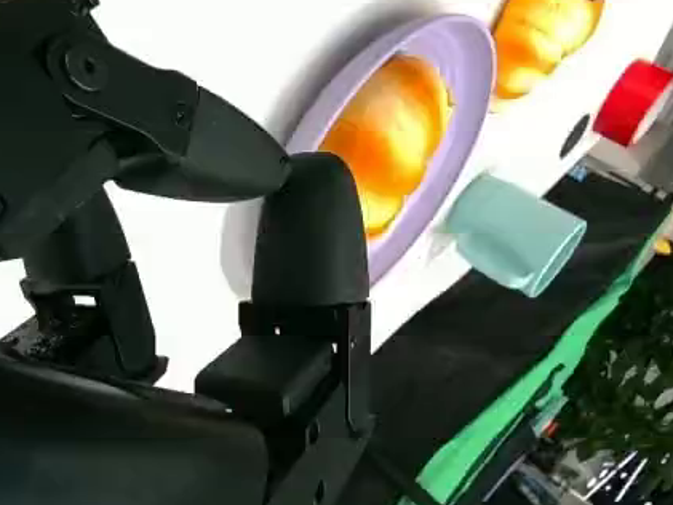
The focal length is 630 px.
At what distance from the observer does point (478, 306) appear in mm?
1042

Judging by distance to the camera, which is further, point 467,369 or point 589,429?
point 589,429

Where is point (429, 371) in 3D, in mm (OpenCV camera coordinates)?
(143, 187, 985)

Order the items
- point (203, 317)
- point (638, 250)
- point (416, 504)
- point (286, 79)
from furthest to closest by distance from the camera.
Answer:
1. point (638, 250)
2. point (416, 504)
3. point (203, 317)
4. point (286, 79)

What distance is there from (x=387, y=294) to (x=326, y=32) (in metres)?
0.312

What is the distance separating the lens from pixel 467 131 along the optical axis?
1.382ft

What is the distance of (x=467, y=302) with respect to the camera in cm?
104.6

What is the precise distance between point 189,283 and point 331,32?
0.451ft

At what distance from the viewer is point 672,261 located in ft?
12.680

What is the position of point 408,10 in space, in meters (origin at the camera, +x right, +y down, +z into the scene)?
(0.036, -0.122, 0.328)

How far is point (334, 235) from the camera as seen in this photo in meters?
0.118

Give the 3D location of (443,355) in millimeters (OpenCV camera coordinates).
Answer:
(167, 164, 998)

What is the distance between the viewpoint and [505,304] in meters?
1.041

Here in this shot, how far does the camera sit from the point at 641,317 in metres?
4.001

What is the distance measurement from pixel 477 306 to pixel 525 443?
1.806ft

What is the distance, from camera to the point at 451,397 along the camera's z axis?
962mm

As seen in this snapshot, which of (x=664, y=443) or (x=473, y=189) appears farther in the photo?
(x=664, y=443)

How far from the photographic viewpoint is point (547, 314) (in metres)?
1.028

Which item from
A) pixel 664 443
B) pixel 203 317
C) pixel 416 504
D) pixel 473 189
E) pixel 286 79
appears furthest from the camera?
pixel 664 443

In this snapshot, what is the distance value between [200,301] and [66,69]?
0.266 metres

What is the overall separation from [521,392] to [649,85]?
0.507 m

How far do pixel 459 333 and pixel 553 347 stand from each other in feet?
0.480

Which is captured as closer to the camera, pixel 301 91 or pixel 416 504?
pixel 301 91
